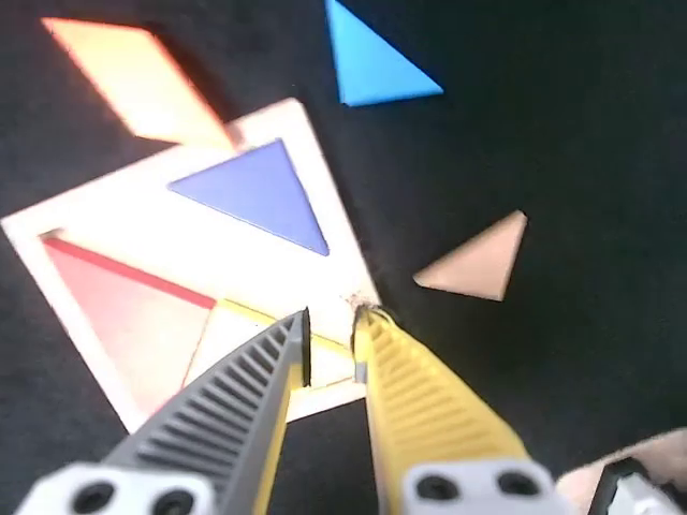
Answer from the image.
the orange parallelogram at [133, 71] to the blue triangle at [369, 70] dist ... 7.8 cm
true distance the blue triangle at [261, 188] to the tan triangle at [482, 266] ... 8.9 cm
